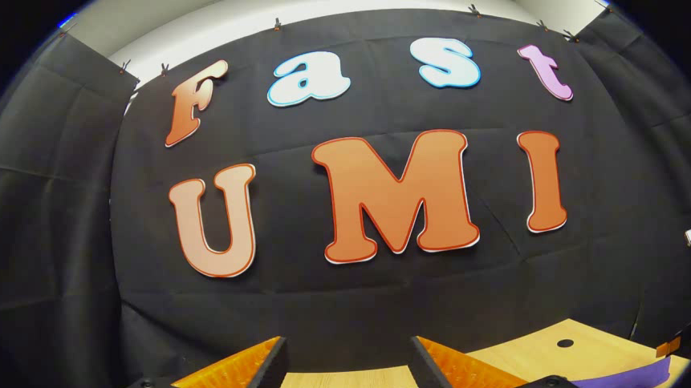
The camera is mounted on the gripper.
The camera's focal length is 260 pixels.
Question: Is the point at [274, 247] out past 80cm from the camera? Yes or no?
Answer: No

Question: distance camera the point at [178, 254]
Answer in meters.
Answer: About 0.607m.

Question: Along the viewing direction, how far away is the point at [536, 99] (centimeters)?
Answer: Close to 47.8cm.

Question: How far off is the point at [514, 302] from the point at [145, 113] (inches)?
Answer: Approximately 52.3in.

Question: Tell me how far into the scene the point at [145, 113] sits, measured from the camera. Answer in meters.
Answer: Maybe 0.681m.

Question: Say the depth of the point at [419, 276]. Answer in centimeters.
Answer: It's about 52.8cm away.

